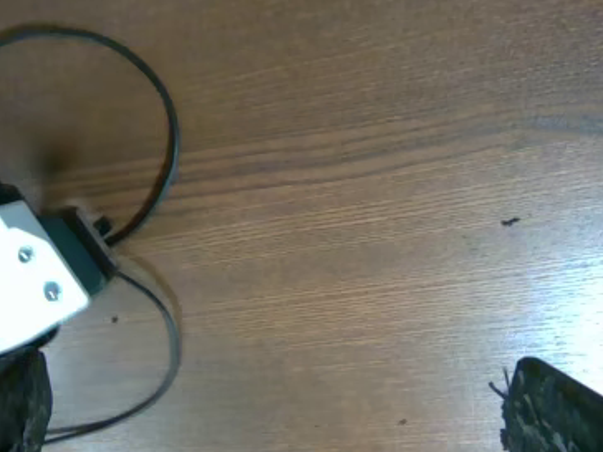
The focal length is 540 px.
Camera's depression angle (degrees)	72
